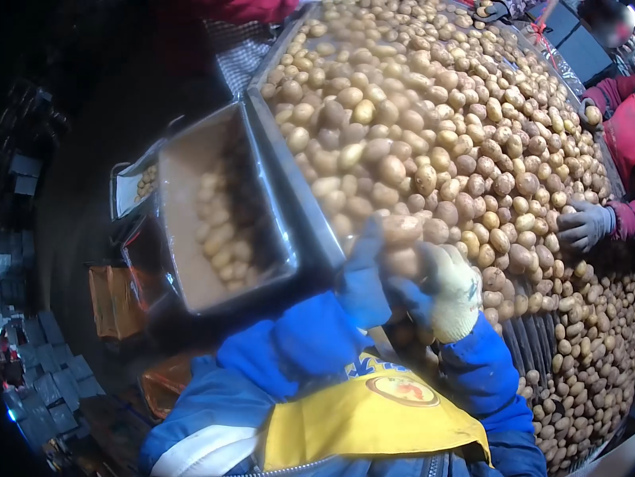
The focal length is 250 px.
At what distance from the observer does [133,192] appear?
0.699 meters

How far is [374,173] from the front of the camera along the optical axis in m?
0.413

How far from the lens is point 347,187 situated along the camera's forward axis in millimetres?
431

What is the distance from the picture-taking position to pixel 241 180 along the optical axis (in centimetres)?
66.9

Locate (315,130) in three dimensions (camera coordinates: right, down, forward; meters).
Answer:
(-0.007, -0.210, 0.445)

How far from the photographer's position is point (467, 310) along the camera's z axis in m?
0.240

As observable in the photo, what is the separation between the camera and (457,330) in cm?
24.0

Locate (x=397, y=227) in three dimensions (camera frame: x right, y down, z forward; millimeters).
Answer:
(92, -13, 274)

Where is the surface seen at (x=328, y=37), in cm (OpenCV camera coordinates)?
(1.5, -56.7, 51.9)

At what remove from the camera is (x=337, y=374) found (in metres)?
0.278

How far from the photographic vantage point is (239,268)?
604 millimetres

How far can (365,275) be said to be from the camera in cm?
27.5
